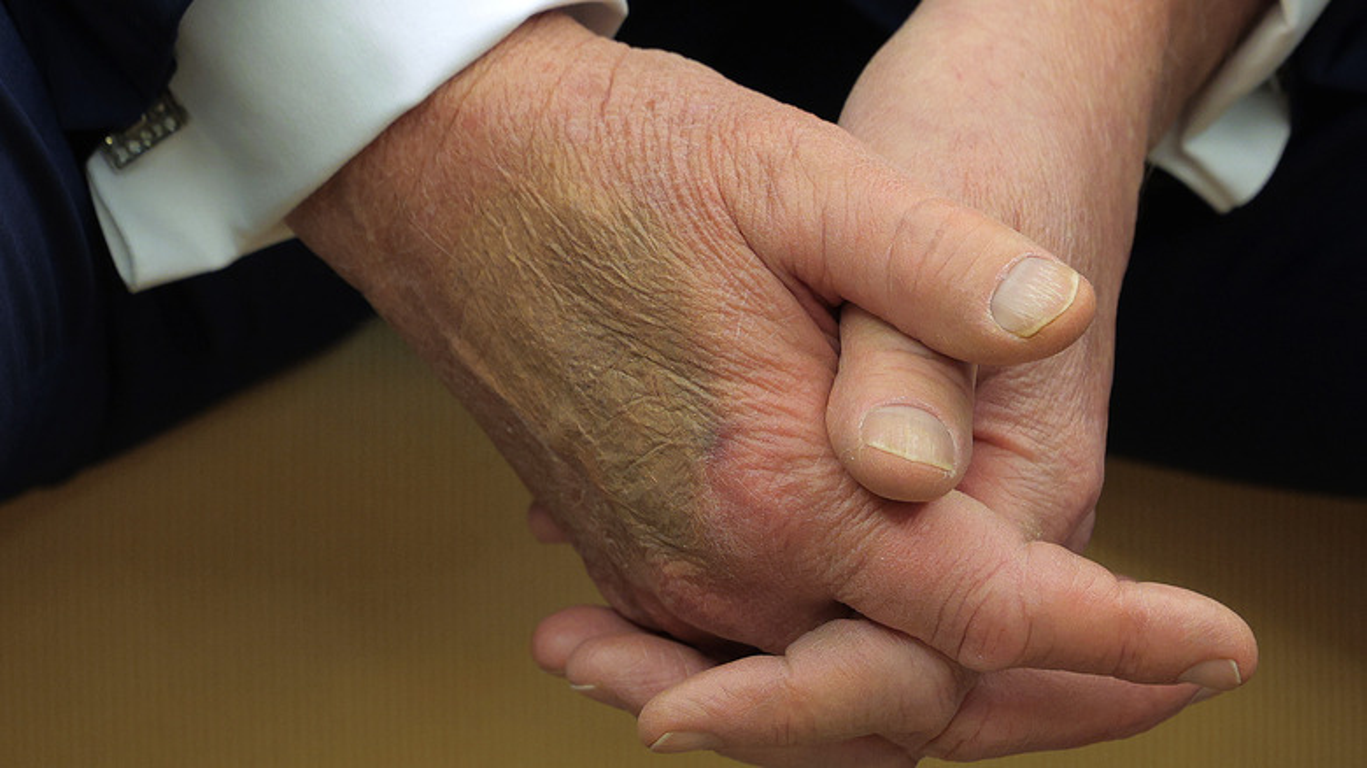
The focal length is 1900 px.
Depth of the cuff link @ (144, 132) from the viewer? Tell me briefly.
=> Along the camera's viewing axis, the cuff link @ (144, 132) is 37.4 cm out.
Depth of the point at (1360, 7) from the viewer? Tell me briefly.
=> Along the camera's viewing axis, the point at (1360, 7) is 39.5 cm out.
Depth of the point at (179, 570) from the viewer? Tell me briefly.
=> Along the camera's viewing axis, the point at (179, 570) is 47.0 cm out.
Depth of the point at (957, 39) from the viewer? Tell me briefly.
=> Along the camera's viewing axis, the point at (957, 39) is 37.7 cm out.
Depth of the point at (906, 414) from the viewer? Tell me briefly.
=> Along the camera's viewing axis, the point at (906, 414) is 31.6 cm out.
